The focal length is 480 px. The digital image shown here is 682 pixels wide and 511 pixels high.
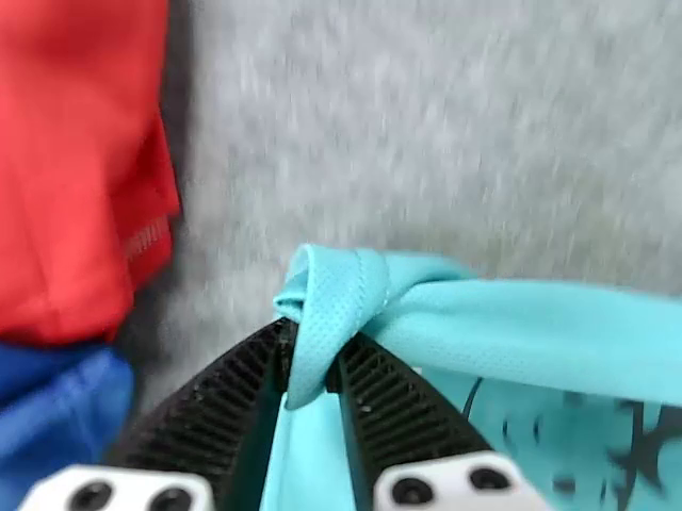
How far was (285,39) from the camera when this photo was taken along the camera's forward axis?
0.698 feet

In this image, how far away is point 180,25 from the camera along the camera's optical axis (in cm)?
21.4

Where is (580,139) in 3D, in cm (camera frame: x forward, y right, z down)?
(21.2, 11.0, -4.8)

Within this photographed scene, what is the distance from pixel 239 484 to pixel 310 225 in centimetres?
13.5

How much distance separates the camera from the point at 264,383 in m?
0.104

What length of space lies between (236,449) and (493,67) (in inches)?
7.67

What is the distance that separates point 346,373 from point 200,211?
0.412 feet

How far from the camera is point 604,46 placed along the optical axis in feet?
0.710

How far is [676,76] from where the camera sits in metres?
0.216

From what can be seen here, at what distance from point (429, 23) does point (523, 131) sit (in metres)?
0.063

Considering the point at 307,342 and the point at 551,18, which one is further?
the point at 551,18

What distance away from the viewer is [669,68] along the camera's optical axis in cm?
21.6

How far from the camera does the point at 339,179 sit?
0.209 meters

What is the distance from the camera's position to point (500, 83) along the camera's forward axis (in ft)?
0.699

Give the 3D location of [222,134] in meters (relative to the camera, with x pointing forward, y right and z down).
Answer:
(0.211, -0.046, -0.051)

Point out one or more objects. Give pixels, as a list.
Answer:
- teal shirt (341,293)
- red shirt (75,160)

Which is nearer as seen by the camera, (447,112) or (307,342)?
(307,342)
